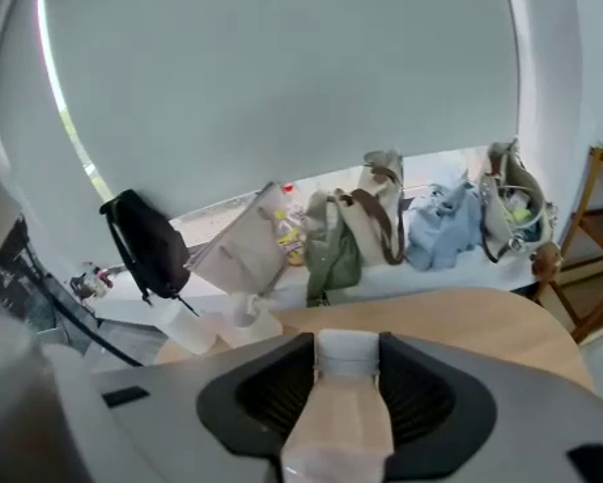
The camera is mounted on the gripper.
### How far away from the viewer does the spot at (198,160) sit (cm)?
about 65.1 cm

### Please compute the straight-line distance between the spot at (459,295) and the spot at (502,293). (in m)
about 0.093 m

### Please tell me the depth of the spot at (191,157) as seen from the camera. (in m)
about 0.648 m

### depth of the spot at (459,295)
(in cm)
about 30.6 cm

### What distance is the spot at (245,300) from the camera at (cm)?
about 35.4 cm

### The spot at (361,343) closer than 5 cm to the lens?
no

